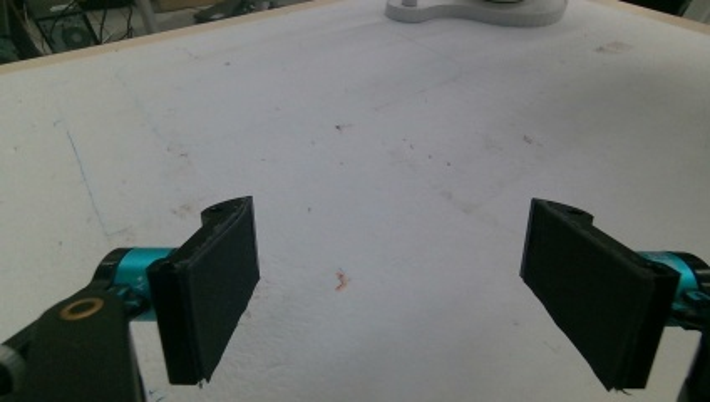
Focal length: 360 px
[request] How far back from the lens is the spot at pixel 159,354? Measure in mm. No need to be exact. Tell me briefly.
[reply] 154 mm from the camera.
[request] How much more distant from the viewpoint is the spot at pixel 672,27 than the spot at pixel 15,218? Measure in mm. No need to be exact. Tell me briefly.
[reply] Something like 296 mm.
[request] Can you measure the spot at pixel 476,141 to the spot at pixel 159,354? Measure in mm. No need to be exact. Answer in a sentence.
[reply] I'd say 250 mm.
